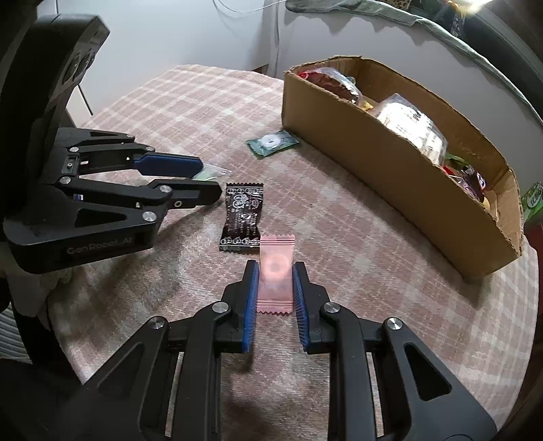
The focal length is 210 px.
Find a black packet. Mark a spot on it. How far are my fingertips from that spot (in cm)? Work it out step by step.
Where the fingertips would meet: pixel (273, 272), depth ≈ 12.9 cm
Black packet: pixel (244, 199), depth ≈ 14.8 cm
Forward = object depth - fingertip depth = 14.8 - 12.9 = 1.9 cm
Right of the fingertips ≈ -2.1 cm
Down from the fingertips ≈ -4.7 cm
Total distance = √(forward² + right² + down²) = √(1.9² + (-2.1)² + (-4.7)²) = 5.5 cm
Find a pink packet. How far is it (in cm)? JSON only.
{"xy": [276, 248], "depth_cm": 13.5}
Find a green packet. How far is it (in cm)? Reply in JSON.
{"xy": [268, 144], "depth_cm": 18.5}
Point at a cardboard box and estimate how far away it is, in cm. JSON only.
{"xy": [447, 225], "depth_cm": 11.5}
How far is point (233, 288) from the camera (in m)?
0.092
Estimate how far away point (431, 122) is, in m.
0.161
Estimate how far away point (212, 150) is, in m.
0.187
